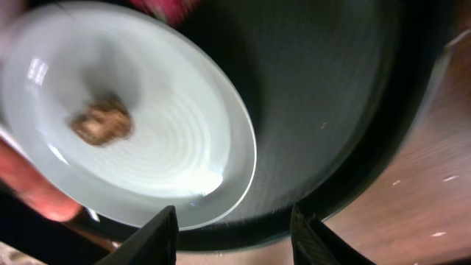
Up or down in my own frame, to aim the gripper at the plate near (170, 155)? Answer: Down
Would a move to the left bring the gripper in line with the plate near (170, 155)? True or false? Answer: True
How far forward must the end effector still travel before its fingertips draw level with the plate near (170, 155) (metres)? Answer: 0.103 m
